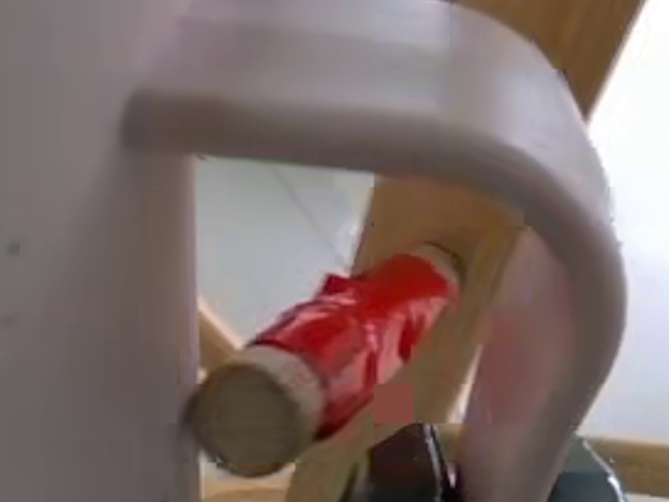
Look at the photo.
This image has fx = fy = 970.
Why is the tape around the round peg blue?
The wrap around the peg is red, not blue.

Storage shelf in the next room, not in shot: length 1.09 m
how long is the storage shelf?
1.09 m

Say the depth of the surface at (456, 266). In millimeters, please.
115

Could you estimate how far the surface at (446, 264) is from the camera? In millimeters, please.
113

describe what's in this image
A close-up through a pale, curved loop shows a round wooden peg wrapped in shiny red material, sticking out from a wooden board, with some dark objects at the bottom edge.

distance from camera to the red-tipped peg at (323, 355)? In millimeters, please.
75

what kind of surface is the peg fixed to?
a light wooden board

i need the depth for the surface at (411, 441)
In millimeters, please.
85

